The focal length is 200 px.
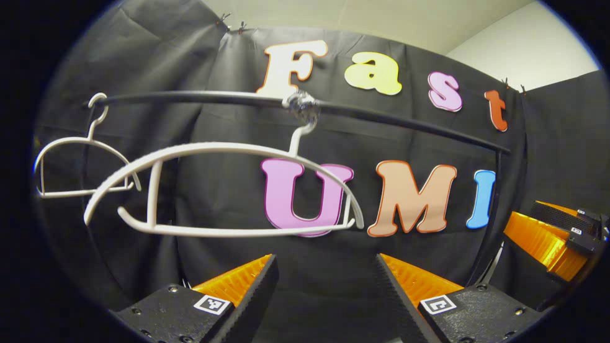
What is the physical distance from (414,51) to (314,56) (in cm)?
45.2

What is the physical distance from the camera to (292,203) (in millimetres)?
628

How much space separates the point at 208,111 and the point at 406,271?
0.801m

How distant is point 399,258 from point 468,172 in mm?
431

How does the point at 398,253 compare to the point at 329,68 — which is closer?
the point at 398,253

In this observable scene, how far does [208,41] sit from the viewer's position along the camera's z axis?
2.018 ft

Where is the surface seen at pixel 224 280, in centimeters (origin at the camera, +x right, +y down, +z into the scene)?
(-5.3, 7.7, 10.0)

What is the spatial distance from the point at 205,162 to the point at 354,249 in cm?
60.7

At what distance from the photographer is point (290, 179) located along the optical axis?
2.092ft

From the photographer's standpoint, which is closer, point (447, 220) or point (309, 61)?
point (447, 220)

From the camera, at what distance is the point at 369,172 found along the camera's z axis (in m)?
0.591

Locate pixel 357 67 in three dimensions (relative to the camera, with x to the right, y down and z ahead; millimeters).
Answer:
(189, -456, 646)

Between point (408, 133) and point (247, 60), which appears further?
point (247, 60)

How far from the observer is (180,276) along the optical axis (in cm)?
55.1

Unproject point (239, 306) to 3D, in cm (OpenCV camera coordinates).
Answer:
(-3.5, 7.6, 7.3)

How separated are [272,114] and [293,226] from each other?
1.417 ft

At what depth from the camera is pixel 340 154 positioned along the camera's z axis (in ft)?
1.998

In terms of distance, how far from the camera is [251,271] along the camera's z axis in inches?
4.69

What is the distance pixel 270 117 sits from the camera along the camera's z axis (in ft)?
2.162

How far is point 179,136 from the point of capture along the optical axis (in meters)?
0.595

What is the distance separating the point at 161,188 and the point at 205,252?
295 mm
